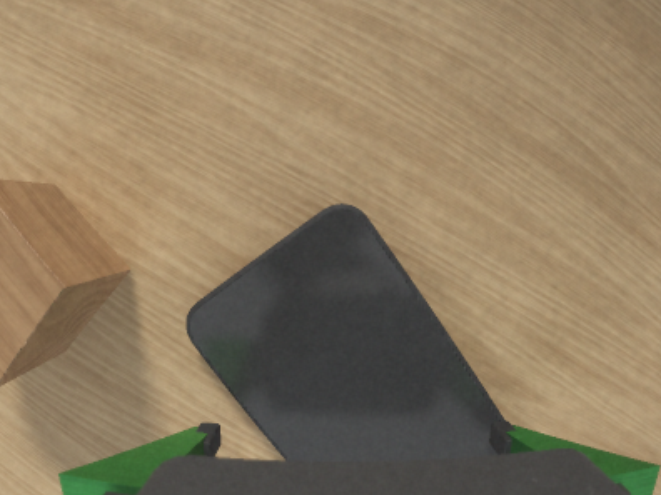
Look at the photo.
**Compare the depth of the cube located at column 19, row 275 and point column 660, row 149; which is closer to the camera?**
The cube located at column 19, row 275 is the nearer one.

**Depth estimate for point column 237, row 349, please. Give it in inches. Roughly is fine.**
Looks like 6 inches.

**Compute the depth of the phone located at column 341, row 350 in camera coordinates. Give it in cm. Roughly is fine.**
Around 15 centimetres.

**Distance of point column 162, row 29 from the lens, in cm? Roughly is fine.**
Around 15 centimetres.

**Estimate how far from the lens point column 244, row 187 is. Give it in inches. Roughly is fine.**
Roughly 6 inches.

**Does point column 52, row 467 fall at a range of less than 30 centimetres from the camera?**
yes

